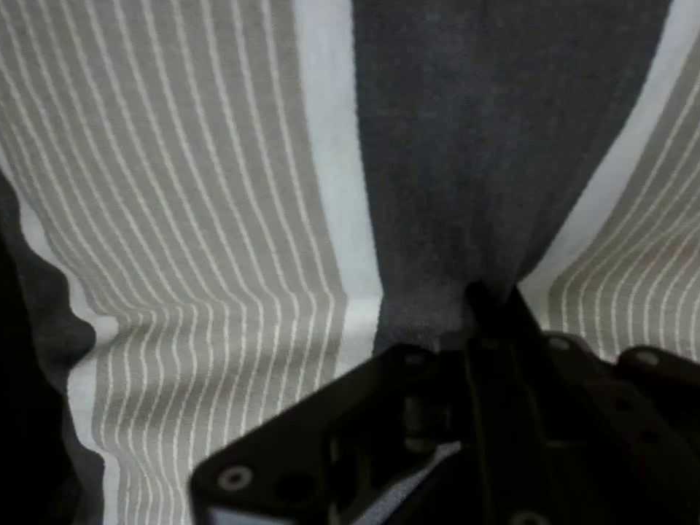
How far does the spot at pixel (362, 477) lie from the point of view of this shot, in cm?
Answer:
~10.6 cm
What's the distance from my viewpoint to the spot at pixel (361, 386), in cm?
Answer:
~10.9 cm
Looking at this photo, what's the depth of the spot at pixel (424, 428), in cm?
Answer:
~12.2 cm
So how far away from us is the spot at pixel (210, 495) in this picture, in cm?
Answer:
~8.2 cm
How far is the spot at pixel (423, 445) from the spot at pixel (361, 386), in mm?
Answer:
~26 mm
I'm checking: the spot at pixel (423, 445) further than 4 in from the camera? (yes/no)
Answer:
yes
